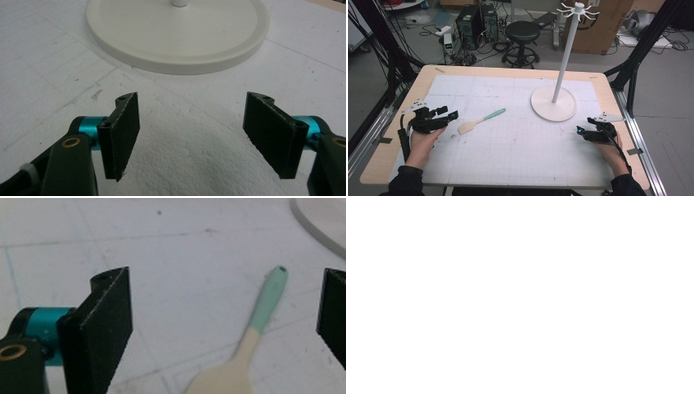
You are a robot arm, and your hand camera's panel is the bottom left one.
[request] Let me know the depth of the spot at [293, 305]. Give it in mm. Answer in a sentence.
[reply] The z-distance from the camera to the spot at [293, 305] is 271mm.
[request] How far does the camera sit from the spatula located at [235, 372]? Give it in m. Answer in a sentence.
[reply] The estimated depth of the spatula located at [235, 372] from the camera is 0.204m.
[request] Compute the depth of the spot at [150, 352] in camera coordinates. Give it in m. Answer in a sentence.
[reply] The z-distance from the camera to the spot at [150, 352] is 0.197m.
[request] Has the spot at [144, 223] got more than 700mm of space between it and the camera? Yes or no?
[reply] no
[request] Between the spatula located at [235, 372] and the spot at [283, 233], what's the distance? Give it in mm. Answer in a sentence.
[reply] The spot at [283, 233] lies at a distance from the spatula located at [235, 372] of about 224mm.
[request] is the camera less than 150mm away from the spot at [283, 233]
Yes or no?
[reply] no
